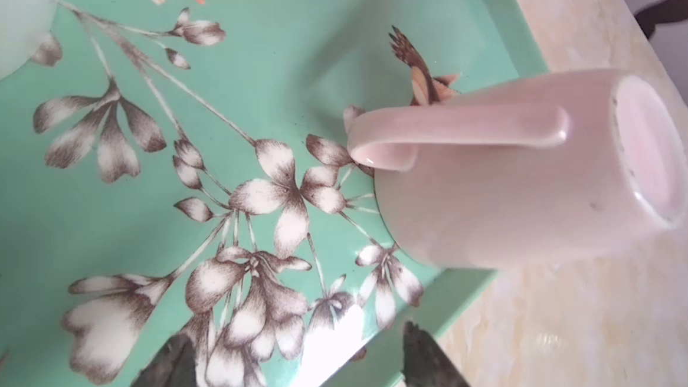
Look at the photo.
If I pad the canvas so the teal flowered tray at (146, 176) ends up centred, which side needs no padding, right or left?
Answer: right
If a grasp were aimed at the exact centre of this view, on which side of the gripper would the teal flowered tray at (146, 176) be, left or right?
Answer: left
